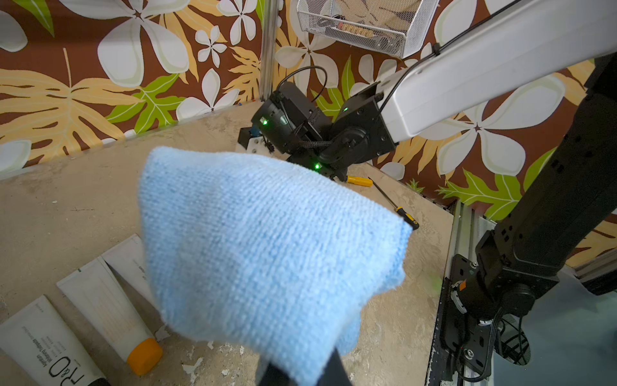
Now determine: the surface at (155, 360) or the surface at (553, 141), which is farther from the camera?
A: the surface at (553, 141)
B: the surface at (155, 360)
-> A
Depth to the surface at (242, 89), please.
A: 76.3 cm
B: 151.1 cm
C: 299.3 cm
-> A
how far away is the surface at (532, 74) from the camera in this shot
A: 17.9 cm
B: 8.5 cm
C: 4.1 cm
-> A
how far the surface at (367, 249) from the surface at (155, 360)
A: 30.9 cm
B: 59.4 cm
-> A
